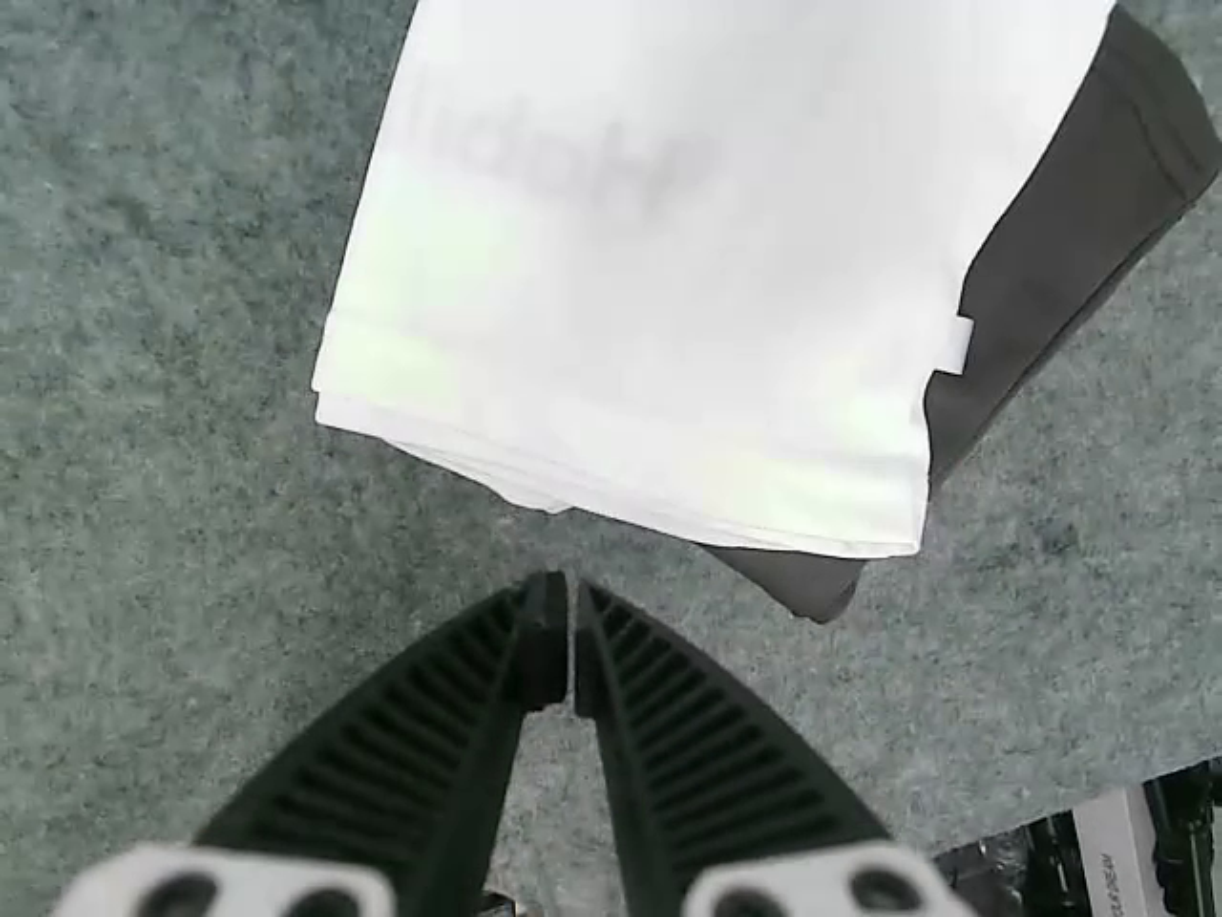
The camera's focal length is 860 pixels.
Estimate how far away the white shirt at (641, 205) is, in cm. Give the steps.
Physical span ≈ 13.9 cm
Edge pixels: (379, 135), (960, 291)
Span in pixels = sqrt((960 - 379)^2 + (291 - 135)^2) = 602 px
Distance from the camera = focal length * physical span / span in pixels = 860 * 13.9 / 602 = 19.9 cm
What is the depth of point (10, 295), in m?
0.235
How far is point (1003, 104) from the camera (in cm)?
20.4
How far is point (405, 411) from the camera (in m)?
0.197
